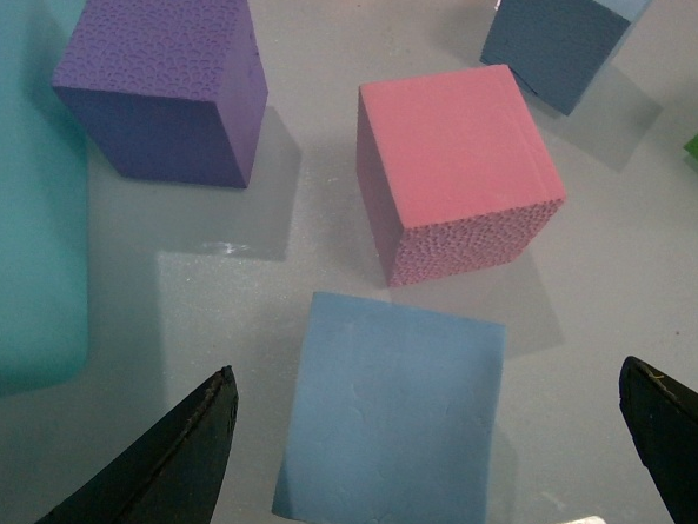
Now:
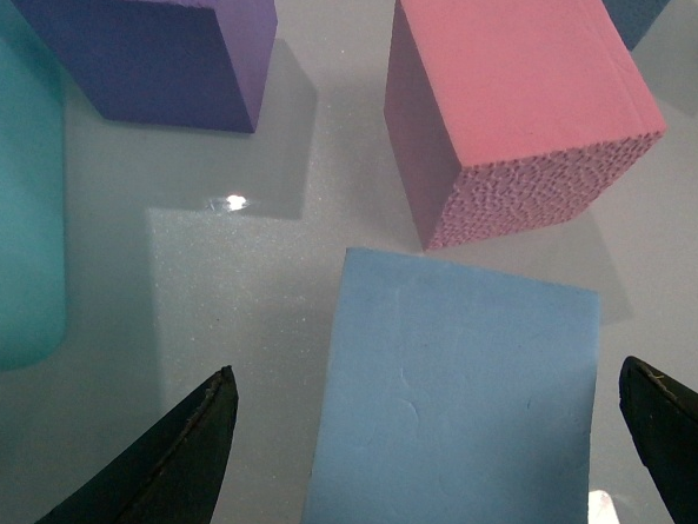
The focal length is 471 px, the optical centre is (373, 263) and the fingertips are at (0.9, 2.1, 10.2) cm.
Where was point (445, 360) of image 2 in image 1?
[385, 378]
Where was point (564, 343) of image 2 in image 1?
[476, 365]
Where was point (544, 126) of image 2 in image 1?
[469, 195]
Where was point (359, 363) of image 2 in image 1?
[319, 380]
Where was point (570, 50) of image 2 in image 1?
[493, 133]
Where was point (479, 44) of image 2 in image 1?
[422, 129]
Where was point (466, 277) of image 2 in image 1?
[404, 314]
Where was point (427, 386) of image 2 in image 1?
[371, 397]
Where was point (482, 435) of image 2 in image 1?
[410, 433]
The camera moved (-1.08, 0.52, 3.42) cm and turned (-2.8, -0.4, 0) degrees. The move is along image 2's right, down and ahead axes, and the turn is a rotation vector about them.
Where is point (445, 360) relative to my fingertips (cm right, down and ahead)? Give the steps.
In image 1: (385, 378)
Lens distortion: small
Corrected for the turn = (385, 378) rotated by (2.8, 0.4, 0) degrees = (388, 354)
Disparity in x = 388 - 445 = -57 px
Pixels from centre = 388 - 373 = 15 px
Depth = (focal length * move right - pixels from centre * move ahead) / disparity = (471 * (-1.08) - 15 * 3.42) / (-57) = (-508.68 - 51.3) / (-57) = -559.98 / (-57) = 9.8 cm
Right of the camera = (x - centre x) * depth / focal length = (445 - 373) * 9.8 / 471 = 1.5 cm
Down from the camera = (y - centre y) * depth / focal length = (360 - 263) * 9.8 / 471 = 2.0 cm
From the fingertips = (right, down, depth) - fingertips = (1.5, 2.0, 9.8) - (0.9, 2.1, 10.2) = (0.6, -0.1, -0.4) cm
Between the fingers? yes
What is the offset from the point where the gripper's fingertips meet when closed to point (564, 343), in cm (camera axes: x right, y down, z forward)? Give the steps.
In image 1: (476, 365)
Lens distortion: small
Corrected for the turn = (476, 365) rotated by (2.8, 0.4, 0) degrees = (478, 341)
Disparity in x = 478 - 564 = -86 px
Pixels from centre = 478 - 373 = 105 px
Depth = (focal length * move right - pixels from centre * move ahead) / disparity = (471 * (-1.08) - 105 * 3.42) / (-86) = (-508.68 - 359.1) / (-86) = -867.78 / (-86) = 10.1 cm
Right of the camera = (x - centre x) * depth / focal length = (564 - 373) * 10.1 / 471 = 4.1 cm
Down from the camera = (y - centre y) * depth / focal length = (343 - 263) * 10.1 / 471 = 1.7 cm
From the fingertips = (right, down, depth) - fingertips = (4.1, 1.7, 10.1) - (0.9, 2.1, 10.2) = (3.2, -0.4, -0.1) cm
Between the fingers? maybe
